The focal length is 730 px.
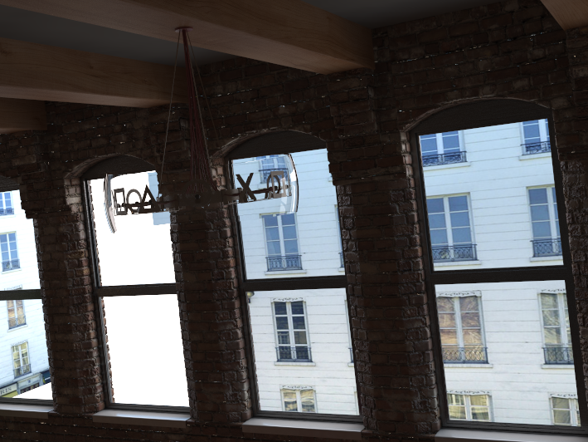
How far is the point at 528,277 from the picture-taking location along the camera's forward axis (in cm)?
473

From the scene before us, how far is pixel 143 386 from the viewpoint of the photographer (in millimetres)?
6175

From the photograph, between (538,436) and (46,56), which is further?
(538,436)

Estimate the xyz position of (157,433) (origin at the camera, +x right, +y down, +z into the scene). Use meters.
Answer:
(-1.09, 1.70, 5.94)

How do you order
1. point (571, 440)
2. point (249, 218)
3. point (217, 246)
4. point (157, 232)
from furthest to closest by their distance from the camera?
point (157, 232) > point (217, 246) > point (571, 440) > point (249, 218)

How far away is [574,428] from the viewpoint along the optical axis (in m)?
4.71

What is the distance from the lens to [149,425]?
5.96 meters

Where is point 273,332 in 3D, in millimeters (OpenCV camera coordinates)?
(-159, 841, 5591)

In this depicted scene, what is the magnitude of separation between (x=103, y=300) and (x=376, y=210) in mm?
2668

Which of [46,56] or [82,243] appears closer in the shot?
[46,56]

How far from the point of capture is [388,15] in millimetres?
4464

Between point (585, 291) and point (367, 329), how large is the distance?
4.62 feet

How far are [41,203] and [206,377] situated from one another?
82.3 inches

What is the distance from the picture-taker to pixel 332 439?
5.26 meters

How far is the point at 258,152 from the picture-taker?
549 cm

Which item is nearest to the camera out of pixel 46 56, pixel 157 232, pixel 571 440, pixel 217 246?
pixel 46 56

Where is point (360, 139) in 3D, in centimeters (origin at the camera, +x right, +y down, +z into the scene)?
(44, -54, 488)

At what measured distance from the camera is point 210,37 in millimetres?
3260

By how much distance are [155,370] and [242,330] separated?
37.8 inches

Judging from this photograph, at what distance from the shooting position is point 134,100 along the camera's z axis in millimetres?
4995

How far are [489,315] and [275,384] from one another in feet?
5.63

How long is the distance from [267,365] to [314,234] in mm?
1090

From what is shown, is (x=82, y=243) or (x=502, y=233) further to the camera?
(x=82, y=243)
